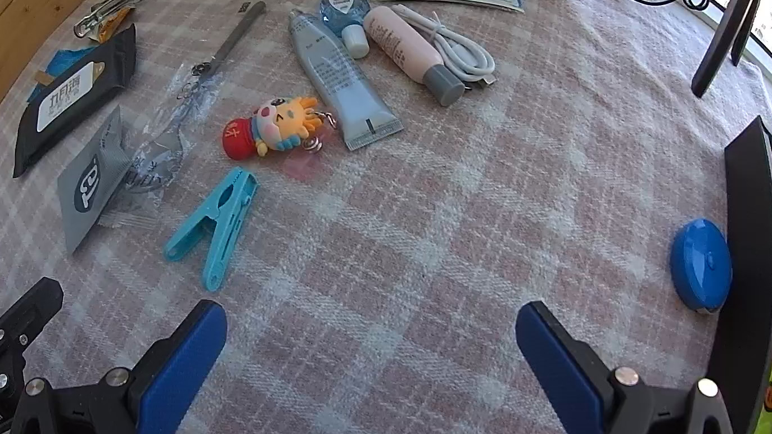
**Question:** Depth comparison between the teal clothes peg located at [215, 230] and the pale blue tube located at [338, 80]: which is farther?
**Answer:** the pale blue tube

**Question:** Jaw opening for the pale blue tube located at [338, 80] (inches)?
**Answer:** 1.0 in

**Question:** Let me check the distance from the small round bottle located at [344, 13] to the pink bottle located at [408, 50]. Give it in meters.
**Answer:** 0.051 m

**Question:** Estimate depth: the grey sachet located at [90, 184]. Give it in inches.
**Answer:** 6.2 in

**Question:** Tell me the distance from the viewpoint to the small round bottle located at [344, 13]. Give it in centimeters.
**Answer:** 18.0 cm

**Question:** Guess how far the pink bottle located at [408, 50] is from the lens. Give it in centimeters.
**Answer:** 16.2 cm

